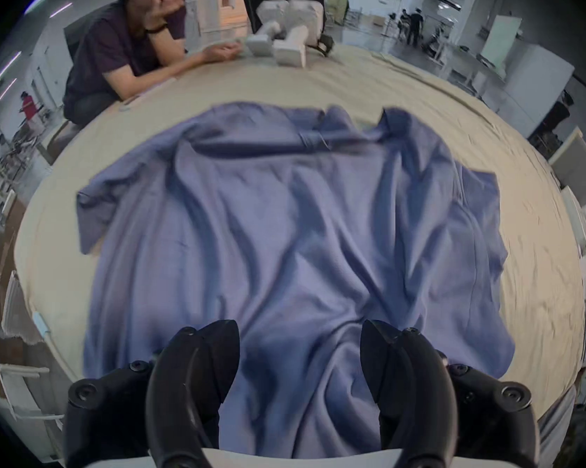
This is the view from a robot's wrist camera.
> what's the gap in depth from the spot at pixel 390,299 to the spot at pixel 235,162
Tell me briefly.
It's 5.5 cm farther away.
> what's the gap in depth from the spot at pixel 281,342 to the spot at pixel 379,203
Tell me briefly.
It's 5.5 cm farther away.
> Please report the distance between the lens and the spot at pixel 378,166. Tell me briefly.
The camera is 20.5 cm from the spot at pixel 378,166.
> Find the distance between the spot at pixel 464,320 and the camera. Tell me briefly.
Close to 13.0 cm.
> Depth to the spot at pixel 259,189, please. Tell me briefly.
Roughly 18.3 cm from the viewpoint.
